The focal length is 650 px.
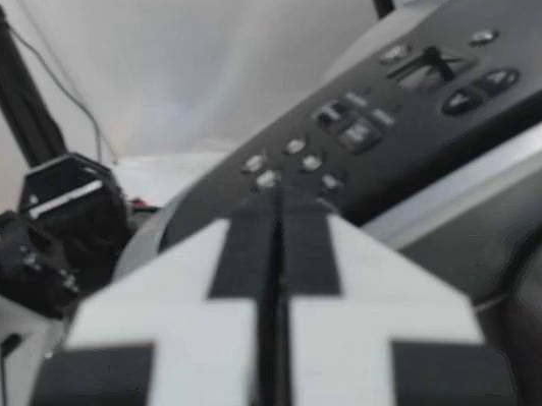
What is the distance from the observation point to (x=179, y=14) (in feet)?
2.715

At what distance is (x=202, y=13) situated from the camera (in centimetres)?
82.2

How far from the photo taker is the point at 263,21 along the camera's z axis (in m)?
0.812

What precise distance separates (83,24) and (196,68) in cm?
16.1

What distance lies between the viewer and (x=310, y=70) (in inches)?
32.80

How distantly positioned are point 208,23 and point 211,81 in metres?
0.083

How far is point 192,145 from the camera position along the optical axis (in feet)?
3.143

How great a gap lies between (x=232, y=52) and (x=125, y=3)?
0.149 m

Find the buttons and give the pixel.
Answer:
(292, 151)

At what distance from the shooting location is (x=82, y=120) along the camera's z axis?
95.9 cm

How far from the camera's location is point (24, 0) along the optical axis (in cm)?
86.3

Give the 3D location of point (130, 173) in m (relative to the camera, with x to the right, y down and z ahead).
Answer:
(-0.213, -0.045, 0.990)

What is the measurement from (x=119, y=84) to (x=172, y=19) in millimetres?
141

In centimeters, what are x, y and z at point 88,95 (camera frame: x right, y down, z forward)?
(-26.7, -15.8, 94.9)

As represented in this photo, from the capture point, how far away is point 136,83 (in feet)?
2.995
